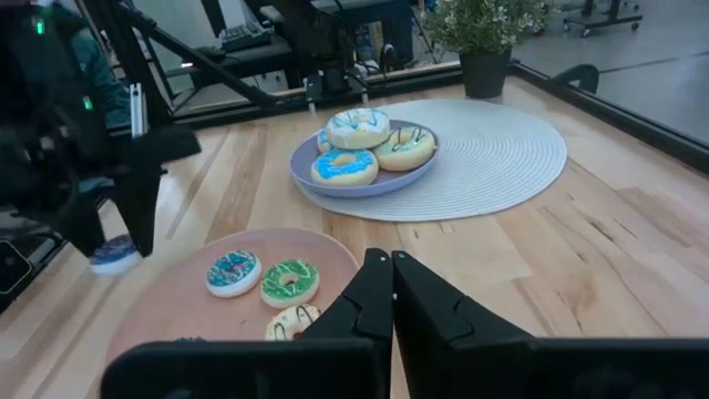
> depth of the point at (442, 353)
6.1 cm
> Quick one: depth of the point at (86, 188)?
29.0 cm
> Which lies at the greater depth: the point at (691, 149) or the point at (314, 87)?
the point at (314, 87)
